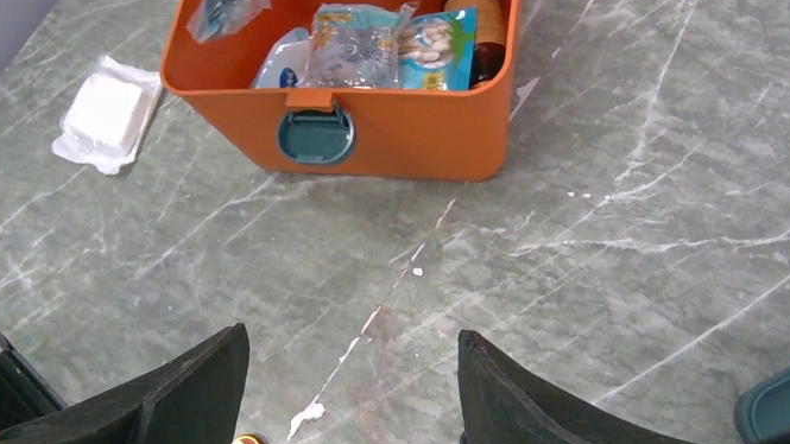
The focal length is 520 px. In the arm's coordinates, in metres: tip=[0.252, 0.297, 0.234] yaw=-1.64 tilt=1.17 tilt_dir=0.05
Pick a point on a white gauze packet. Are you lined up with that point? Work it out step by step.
White gauze packet: at (106, 118)
Where the gripper would land if lowered straight down: (453, 389)
Error right in the picture ~ -0.306 m
Error up in the picture ~ 0.250 m
Picture right, in the arm's axes = (cos(yaw), sin(yaw)) = (cos(-1.64), sin(-1.64)) = (-0.069, -0.998)
Picture up, in the arm's axes = (-sin(yaw), cos(yaw)) = (0.998, -0.069)
Move = error right * picture right + error up * picture up = -0.306 * (-0.069, -0.998) + 0.250 * (0.998, -0.069) = (0.271, 0.288) m
Goal = tip + move = (0.252, 0.297) + (0.271, 0.288) = (0.523, 0.585) m
Distance to move = sqrt(0.271**2 + 0.288**2) = 0.395 m
Lined up (within 0.02 m)? 0.395 >= 0.02, so no
